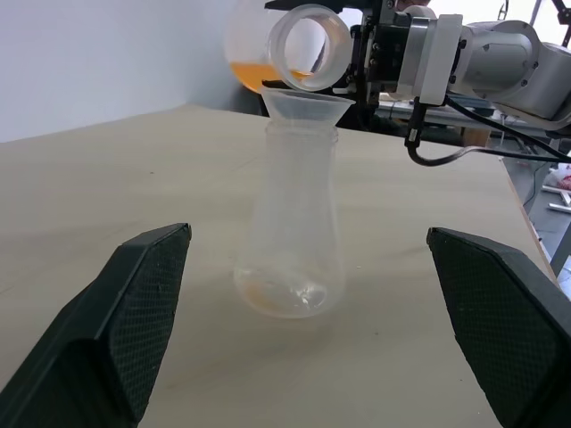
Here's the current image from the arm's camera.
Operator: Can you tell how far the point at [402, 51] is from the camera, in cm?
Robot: 25.5 centimetres
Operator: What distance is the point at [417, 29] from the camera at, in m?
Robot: 0.247 metres
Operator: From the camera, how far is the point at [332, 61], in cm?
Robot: 24.4 centimetres
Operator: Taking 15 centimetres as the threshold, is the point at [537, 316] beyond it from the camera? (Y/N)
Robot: N
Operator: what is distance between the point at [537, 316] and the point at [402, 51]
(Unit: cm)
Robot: 24.1 centimetres
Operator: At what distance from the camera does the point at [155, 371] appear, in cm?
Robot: 7.5 centimetres
